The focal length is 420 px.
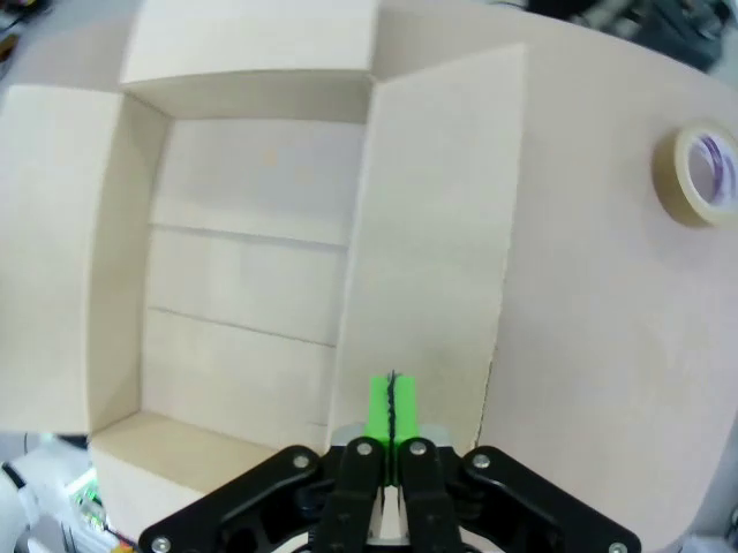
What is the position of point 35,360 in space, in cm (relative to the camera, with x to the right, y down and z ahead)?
(-32.0, 7.0, 29.7)

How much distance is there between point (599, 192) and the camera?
14.09 inches

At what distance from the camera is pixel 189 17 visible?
288 millimetres

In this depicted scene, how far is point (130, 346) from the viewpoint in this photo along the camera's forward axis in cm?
40.0

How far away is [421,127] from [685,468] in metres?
0.47

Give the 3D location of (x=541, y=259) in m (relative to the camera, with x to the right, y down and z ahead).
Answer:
(0.164, -0.026, 0.369)

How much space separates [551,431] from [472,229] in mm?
273

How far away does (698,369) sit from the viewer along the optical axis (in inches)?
13.59

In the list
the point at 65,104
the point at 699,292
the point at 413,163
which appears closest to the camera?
the point at 413,163

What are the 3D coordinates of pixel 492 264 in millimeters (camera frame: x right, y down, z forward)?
(61, -11, 198)

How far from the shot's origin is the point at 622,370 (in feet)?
1.18

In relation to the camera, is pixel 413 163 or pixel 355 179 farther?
pixel 355 179

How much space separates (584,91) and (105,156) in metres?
0.48

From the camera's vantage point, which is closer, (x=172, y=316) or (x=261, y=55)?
(x=261, y=55)

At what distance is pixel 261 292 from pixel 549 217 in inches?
11.53

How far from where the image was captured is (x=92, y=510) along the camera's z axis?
1.842ft

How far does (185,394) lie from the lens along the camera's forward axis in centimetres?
41.7

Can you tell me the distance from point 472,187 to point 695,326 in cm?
34.1

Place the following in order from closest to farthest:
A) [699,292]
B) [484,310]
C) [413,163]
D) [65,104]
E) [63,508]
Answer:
[484,310], [413,163], [65,104], [699,292], [63,508]

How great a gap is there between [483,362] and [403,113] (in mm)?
172

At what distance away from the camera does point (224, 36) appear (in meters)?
0.29

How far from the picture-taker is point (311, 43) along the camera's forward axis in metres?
0.28

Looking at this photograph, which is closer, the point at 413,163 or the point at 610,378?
the point at 413,163
